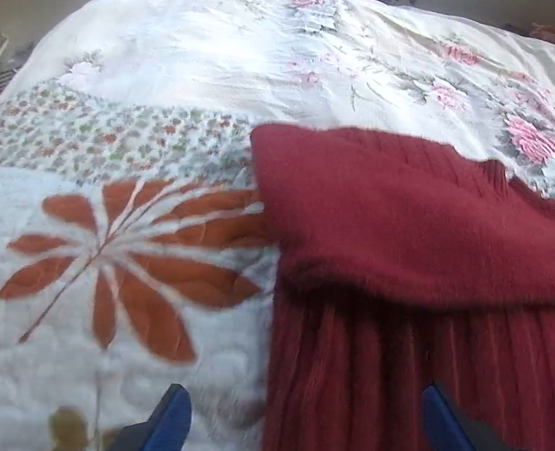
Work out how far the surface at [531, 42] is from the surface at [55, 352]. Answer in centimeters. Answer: Just about 127.6 centimeters.
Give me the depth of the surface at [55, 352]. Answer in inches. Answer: The depth is 6.1 inches.
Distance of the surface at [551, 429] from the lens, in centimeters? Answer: I'd say 12.8 centimeters.
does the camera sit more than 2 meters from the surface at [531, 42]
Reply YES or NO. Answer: NO
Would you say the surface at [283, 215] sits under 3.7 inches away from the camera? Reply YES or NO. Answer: NO
